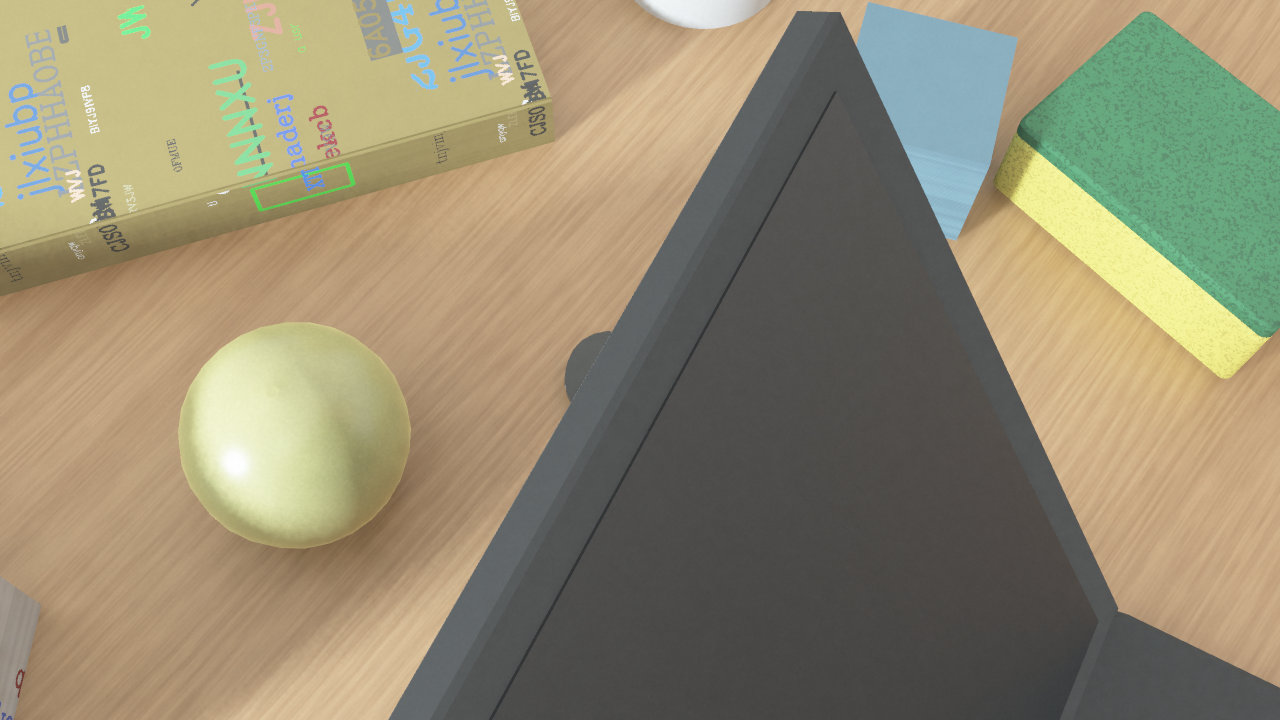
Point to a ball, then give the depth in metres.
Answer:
(294, 435), 0.347 metres

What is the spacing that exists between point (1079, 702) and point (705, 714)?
0.17 meters

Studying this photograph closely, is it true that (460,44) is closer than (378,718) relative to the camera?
No

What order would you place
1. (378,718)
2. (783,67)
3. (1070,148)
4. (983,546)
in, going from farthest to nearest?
1. (1070,148)
2. (378,718)
3. (983,546)
4. (783,67)

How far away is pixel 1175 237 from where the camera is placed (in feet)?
1.29

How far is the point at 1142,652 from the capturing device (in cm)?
37.3

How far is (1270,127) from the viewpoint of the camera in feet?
1.34

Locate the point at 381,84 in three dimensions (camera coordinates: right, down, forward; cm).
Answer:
(-7.3, -7.8, 42.3)

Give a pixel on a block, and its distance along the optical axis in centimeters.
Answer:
[940, 99], 40.1 centimeters

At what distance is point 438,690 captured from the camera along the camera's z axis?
0.19 meters

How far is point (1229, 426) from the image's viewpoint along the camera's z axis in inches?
16.14

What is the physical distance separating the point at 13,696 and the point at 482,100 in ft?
0.65

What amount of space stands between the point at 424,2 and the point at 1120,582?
25.3cm

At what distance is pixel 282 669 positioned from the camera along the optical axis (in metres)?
0.38

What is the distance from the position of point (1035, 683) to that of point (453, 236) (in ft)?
0.66

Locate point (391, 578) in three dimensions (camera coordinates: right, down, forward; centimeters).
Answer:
(-6.5, 5.7, 38.9)

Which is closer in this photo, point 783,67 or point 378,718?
point 783,67

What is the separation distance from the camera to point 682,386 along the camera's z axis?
213 mm

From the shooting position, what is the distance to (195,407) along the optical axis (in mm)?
355
